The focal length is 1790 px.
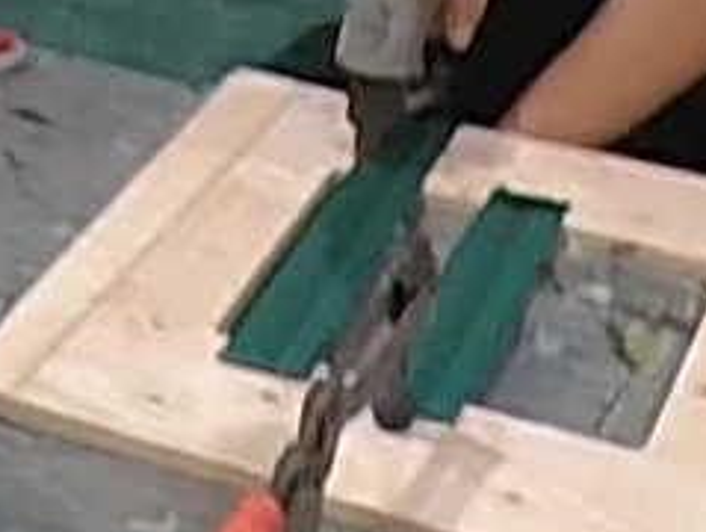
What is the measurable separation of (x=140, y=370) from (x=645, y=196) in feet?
1.191

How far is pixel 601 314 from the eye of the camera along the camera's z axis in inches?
38.71

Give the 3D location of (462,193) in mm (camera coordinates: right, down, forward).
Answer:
(63, -41, 1047)

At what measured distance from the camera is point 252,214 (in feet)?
3.319

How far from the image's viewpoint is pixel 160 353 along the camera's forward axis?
883 mm

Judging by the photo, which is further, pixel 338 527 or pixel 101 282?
pixel 101 282

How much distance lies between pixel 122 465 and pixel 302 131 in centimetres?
33.9

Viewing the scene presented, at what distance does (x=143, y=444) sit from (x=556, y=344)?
24.1 cm

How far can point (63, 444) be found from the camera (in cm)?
83.3

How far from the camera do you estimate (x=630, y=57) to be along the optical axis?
1.139m

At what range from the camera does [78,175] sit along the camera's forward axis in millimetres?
1056

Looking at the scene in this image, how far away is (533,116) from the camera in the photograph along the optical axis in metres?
1.152

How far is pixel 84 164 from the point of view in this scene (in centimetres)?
106.9

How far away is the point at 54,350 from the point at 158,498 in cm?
10.9

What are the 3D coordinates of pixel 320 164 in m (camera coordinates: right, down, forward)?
(-0.020, -0.060, 1.070)

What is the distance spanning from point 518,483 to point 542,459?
24 millimetres

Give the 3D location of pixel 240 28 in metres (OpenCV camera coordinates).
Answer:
(-0.160, -0.335, 2.565)

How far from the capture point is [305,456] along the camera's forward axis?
71.5cm

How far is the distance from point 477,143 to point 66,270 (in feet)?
0.997
